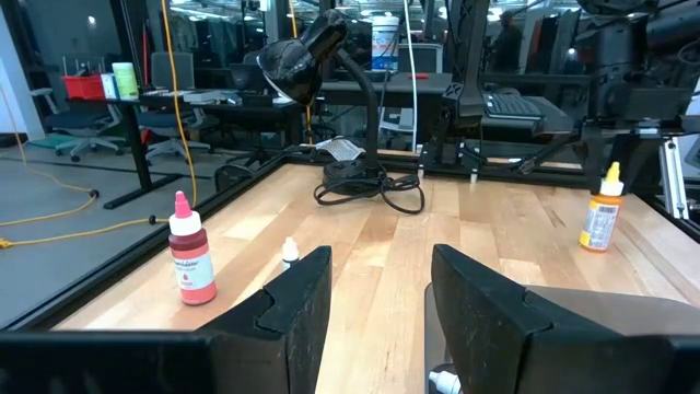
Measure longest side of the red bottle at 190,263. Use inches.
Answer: It's 4.6 inches long.
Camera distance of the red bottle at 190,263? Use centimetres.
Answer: That's 34.7 centimetres.
